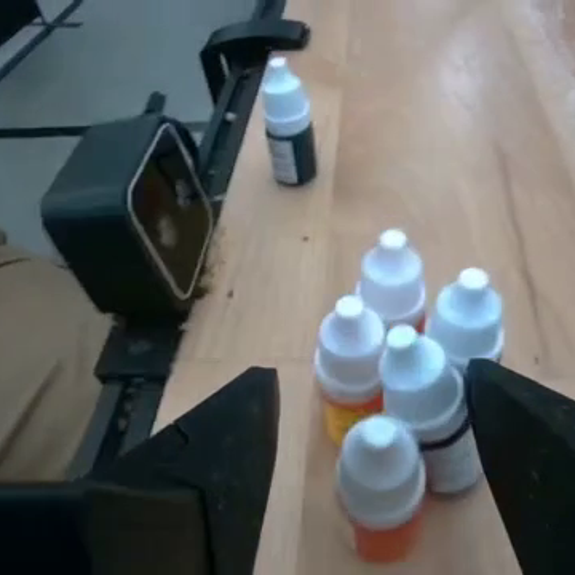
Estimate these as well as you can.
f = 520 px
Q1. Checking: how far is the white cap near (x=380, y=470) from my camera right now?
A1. 95 mm.

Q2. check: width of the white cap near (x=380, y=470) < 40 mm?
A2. Yep.

